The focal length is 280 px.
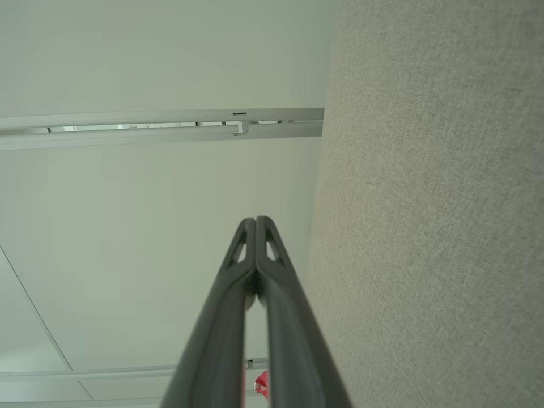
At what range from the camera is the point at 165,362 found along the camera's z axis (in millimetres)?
1116

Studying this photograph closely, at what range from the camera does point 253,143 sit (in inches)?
29.01

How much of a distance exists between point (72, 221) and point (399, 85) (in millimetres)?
890

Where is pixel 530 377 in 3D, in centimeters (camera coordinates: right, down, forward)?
(12.5, 8.4, 13.9)

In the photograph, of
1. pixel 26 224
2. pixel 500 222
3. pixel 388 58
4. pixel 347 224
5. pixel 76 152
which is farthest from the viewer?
pixel 26 224

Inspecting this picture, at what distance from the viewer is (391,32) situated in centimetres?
23.5

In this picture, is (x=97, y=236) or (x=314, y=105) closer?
(x=314, y=105)

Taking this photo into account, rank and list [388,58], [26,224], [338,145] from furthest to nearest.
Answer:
1. [26,224]
2. [338,145]
3. [388,58]

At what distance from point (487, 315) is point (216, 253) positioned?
793 mm

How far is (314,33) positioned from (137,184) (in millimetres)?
585

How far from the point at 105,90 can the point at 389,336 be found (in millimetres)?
742

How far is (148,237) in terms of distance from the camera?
0.829 meters

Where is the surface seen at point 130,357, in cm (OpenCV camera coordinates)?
(-57.7, 62.9, 108.1)

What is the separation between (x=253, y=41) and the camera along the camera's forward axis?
24.74 inches

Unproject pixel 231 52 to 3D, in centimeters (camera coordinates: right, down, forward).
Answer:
(-9.3, -35.0, 63.4)

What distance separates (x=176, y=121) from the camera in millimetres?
687

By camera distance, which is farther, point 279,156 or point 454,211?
point 279,156

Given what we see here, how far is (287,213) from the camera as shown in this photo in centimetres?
85.1

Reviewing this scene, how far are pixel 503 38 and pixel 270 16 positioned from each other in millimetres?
585

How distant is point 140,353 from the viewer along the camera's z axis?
1076mm

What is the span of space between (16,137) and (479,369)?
933mm

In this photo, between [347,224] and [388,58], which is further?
[347,224]

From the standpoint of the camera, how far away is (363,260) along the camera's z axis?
11.48 inches
